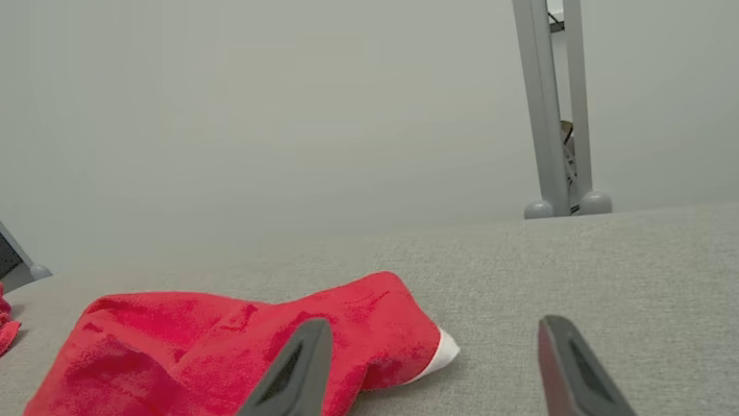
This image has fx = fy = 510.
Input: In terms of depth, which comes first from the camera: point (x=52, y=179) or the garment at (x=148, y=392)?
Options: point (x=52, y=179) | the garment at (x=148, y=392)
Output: the garment at (x=148, y=392)
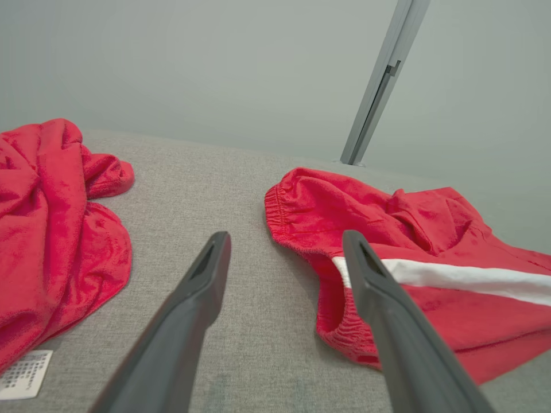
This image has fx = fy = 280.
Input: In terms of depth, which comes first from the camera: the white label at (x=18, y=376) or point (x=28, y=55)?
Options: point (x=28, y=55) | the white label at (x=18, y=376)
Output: the white label at (x=18, y=376)
